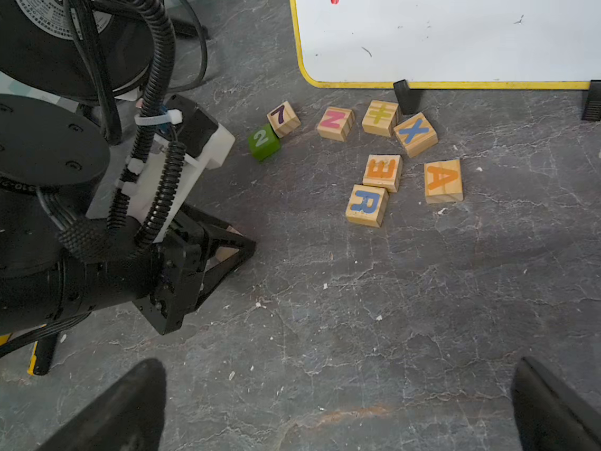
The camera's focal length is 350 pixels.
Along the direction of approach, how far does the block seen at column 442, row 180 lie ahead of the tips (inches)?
approximately 7.9 in
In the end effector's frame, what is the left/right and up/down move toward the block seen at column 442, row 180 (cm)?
8.3 cm right, then 3.9 cm down
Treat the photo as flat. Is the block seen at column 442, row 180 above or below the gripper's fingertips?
above
